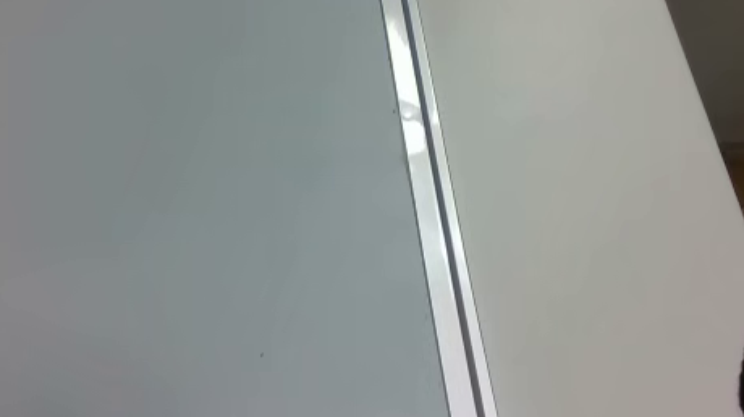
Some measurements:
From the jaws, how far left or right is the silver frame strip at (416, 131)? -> 54 mm to the right.
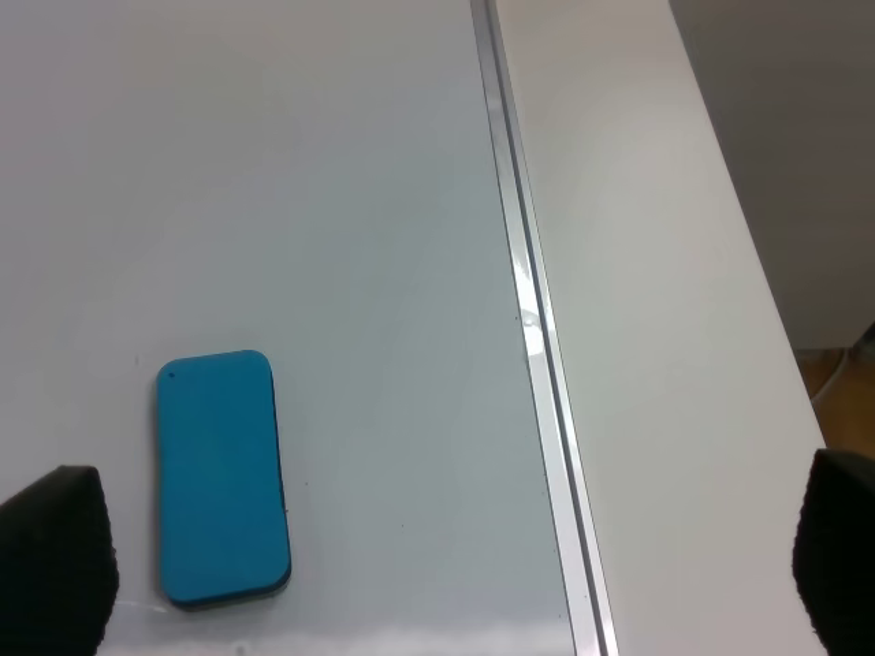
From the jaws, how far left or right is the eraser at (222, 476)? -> 95 mm to the left.
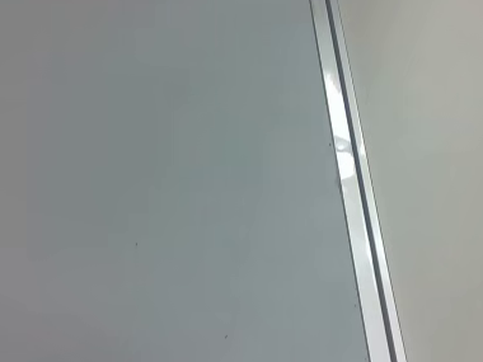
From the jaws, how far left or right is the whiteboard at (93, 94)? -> 105 mm to the left.
